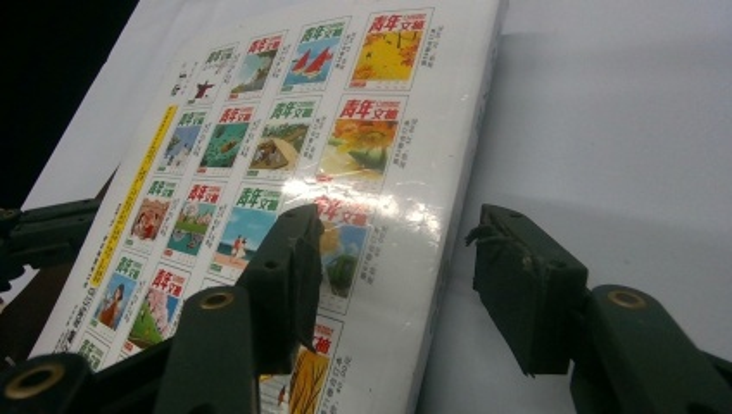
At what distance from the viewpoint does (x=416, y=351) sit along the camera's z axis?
0.084 meters

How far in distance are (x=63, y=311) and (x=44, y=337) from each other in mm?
16

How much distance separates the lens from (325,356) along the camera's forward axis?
0.094m

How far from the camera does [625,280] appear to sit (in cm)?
9.8

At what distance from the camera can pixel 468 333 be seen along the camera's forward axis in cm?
11.5

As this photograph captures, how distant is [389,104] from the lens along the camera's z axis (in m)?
0.117

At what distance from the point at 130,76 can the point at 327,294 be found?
0.408 metres

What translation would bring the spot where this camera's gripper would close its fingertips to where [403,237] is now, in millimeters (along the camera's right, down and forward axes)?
(1, 1, -18)

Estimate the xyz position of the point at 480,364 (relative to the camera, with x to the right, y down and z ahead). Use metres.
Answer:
(0.034, 0.046, 0.109)

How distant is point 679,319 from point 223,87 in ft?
0.644

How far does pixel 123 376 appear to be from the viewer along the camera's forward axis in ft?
0.196

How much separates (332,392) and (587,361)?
56 millimetres

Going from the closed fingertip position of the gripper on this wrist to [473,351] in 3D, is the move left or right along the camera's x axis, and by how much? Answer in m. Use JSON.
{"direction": "right", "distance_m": 0.024}

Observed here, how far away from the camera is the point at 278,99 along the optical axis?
6.44 inches

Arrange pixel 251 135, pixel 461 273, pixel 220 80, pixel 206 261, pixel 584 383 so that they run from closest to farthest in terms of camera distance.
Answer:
pixel 584 383 → pixel 461 273 → pixel 206 261 → pixel 251 135 → pixel 220 80

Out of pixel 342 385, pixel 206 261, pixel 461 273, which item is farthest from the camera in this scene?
pixel 206 261

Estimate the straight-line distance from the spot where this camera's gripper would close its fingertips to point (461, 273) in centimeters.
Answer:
2.7

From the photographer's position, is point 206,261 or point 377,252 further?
point 206,261

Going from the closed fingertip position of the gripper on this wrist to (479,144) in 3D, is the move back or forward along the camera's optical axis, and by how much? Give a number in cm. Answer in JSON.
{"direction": "forward", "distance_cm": 2.4}

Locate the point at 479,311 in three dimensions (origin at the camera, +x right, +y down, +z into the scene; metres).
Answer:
(0.035, 0.032, 0.116)

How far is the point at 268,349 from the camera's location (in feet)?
0.241

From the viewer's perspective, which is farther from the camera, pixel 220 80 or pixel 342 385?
pixel 220 80

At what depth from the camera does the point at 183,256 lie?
0.510ft

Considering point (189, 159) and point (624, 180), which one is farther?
point (189, 159)

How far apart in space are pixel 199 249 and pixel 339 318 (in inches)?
3.23

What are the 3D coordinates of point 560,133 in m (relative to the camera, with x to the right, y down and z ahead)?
(0.063, -0.024, 0.122)

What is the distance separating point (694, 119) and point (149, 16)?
0.514 metres
